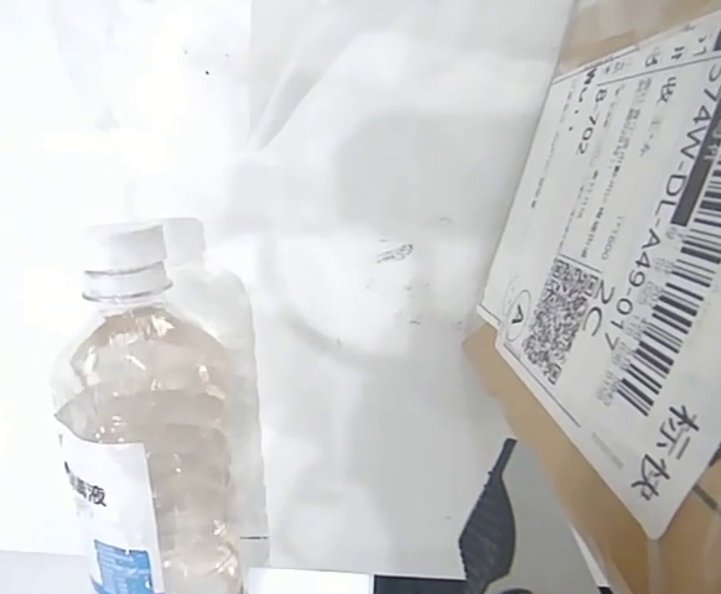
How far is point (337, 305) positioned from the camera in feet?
0.787

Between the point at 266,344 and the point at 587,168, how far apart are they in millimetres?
124

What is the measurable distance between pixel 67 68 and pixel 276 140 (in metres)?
0.081

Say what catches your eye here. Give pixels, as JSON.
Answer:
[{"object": "clear water bottle", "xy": [159, 452]}]

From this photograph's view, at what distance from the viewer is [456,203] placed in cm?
23.3

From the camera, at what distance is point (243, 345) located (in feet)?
0.794

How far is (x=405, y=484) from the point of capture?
0.260 meters

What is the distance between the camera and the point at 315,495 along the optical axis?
0.854ft

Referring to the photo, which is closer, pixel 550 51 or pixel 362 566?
pixel 550 51

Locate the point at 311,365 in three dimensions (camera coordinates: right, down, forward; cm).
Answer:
(-1.9, 2.7, 24.5)

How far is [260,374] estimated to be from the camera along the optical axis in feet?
0.804

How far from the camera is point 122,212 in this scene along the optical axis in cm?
22.7

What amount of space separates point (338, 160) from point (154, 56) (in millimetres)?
75

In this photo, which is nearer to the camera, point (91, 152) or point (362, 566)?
point (91, 152)

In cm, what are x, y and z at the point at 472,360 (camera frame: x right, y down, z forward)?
(3.9, 2.3, 22.7)

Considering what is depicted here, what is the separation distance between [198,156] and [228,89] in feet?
0.081

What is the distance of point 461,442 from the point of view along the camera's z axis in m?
0.256
